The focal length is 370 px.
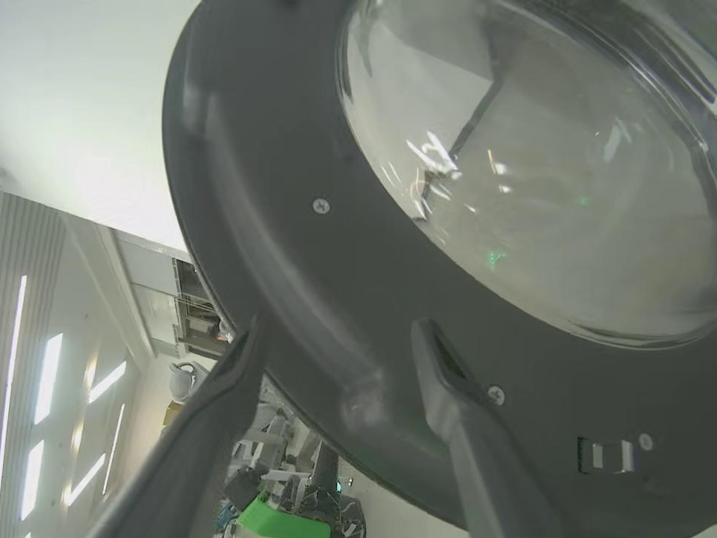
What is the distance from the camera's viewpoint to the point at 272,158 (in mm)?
146

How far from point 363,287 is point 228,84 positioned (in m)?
0.098

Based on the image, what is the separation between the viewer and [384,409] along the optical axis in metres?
0.116

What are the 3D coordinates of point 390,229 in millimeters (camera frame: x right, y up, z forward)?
(13, 16, 155)

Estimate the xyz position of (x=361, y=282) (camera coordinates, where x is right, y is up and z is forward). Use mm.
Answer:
(0, -5, 137)

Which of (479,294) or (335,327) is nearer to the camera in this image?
(335,327)

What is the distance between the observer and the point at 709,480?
0.417ft

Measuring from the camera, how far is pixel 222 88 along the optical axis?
5.82 inches

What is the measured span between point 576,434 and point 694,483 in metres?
0.046

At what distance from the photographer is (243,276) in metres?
0.129

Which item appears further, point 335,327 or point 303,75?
point 303,75

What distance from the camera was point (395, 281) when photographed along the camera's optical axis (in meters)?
0.142

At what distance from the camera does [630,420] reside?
0.442 feet

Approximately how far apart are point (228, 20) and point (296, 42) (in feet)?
0.098

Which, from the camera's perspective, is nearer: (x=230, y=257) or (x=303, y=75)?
(x=230, y=257)

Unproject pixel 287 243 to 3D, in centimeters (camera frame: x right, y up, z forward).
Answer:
(-2.6, 0.9, 13.5)

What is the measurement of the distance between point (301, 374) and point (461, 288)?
74 mm

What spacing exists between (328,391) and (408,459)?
32 millimetres

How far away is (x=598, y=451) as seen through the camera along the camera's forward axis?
0.125m

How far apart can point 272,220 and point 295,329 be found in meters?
0.042

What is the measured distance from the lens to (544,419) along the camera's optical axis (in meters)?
0.129
